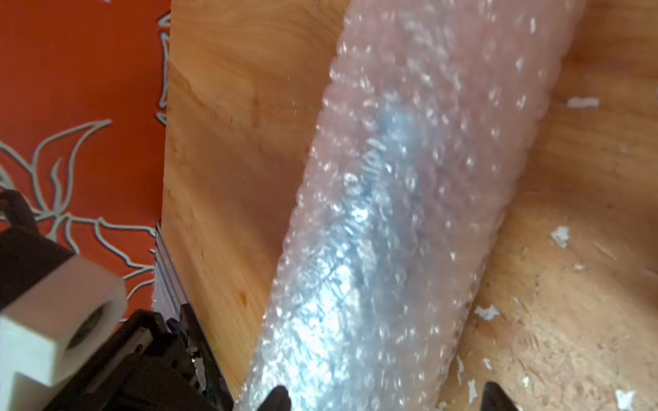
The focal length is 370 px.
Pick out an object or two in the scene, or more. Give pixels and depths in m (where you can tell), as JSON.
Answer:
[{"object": "roll", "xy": [412, 132]}, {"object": "bluish vase", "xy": [373, 194], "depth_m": 0.128}]

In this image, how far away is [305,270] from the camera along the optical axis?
14.6cm

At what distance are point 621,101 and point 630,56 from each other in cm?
1.3

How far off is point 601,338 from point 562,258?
0.027 m

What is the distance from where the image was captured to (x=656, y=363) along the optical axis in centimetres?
9.7

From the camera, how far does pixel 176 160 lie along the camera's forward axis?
0.578 m

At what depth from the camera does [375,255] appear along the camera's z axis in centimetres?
13.2

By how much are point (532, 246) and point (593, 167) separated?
0.034 m

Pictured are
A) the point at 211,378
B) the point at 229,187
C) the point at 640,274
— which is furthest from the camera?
the point at 211,378

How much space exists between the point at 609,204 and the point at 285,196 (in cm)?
22.7

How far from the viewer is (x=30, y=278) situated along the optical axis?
0.156 metres

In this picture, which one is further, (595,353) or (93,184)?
(93,184)

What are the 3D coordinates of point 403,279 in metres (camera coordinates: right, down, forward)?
(0.028, 0.025, 0.132)

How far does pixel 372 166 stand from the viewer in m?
0.127

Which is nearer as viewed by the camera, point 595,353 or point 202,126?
point 595,353

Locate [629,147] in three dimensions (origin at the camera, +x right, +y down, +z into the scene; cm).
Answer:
(9.3, -1.7, 10.0)

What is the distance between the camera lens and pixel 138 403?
7.48 inches

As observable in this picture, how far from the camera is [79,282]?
6.39 inches
